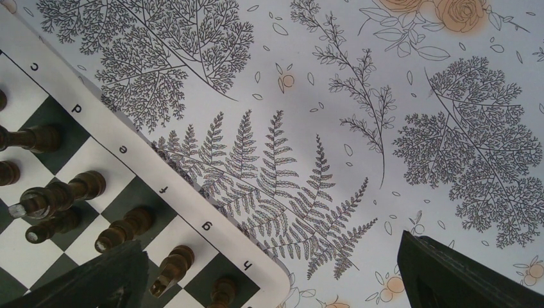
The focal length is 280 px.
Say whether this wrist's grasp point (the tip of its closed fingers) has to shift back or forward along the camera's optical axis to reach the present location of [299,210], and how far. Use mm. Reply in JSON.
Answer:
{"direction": "forward", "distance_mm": 87}

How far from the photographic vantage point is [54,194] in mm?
139

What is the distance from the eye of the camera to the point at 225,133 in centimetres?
17.7

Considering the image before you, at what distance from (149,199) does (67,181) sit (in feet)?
0.179

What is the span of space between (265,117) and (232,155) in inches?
1.27

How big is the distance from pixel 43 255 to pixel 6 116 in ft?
0.310

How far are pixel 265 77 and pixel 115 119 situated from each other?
0.326 feet

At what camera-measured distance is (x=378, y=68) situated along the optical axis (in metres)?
0.173

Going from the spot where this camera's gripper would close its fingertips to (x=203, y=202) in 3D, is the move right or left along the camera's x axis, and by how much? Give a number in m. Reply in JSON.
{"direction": "left", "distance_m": 0.048}

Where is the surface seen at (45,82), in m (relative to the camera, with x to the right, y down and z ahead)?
(-0.144, -0.047, 0.172)

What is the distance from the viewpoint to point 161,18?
0.170 metres

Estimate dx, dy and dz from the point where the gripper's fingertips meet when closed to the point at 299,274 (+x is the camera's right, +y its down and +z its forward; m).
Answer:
(0.016, 0.046, 0.091)

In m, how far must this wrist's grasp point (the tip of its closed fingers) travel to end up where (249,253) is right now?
0.095

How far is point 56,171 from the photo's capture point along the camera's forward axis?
0.178m

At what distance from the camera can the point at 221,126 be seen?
6.95 inches

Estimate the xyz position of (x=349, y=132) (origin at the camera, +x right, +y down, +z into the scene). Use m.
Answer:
(0.049, -0.015, 0.177)

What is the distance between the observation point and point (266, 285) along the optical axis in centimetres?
18.6

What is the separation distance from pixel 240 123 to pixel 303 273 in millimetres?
109

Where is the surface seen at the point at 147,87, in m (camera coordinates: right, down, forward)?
(-0.080, -0.044, 0.174)

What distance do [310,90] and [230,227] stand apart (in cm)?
10.3

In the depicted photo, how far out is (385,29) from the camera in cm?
17.0

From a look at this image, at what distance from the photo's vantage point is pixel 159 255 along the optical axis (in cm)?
18.4
